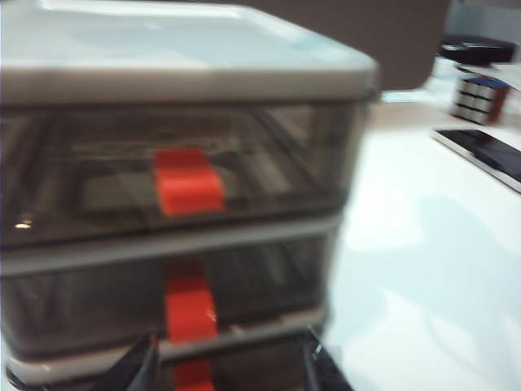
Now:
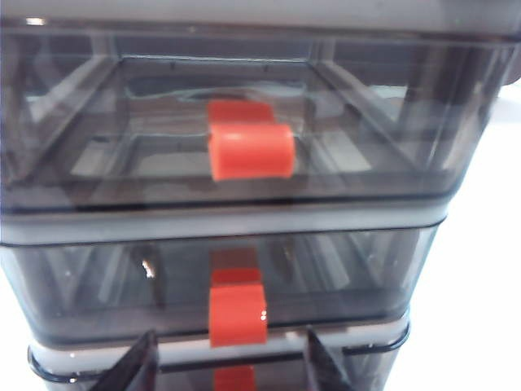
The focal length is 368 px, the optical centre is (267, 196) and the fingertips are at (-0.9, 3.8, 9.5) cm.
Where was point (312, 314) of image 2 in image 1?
[252, 310]
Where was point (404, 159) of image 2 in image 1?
[313, 180]
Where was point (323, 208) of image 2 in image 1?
[255, 225]
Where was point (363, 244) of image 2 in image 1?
[290, 247]
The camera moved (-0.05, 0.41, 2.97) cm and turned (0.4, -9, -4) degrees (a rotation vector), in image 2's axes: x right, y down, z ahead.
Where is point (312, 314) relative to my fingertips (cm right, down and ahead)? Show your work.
Match in image 1: (252, 310)
Lens distortion: small
Corrected for the turn = (252, 310) rotated by (-0.4, 9, 4) degrees = (302, 314)
Shift in x = 302 - 312 = -10 px
Pixels from centre = 302 - 267 = 35 px
Depth = (focal length × move right - pixels from centre × move ahead) / shift = (368 × (-0.05) - 35 × 2.97) / (-10) = (-18.4 - 103.95) / (-10) = -122.35 / (-10) = 12.2 cm
Right of the camera = (x - centre x) × depth / focal length = (312 - 267) × 12.2 / 368 = 1.5 cm
Down from the camera = (y - centre y) × depth / focal length = (314 - 196) × 12.2 / 368 = 3.9 cm
Offset = (right, down, depth) - fingertips = (1.5, 3.9, 12.2) - (-0.9, 3.8, 9.5) = (2.4, 0.1, 2.7) cm
Is that point where the fingertips would close? no
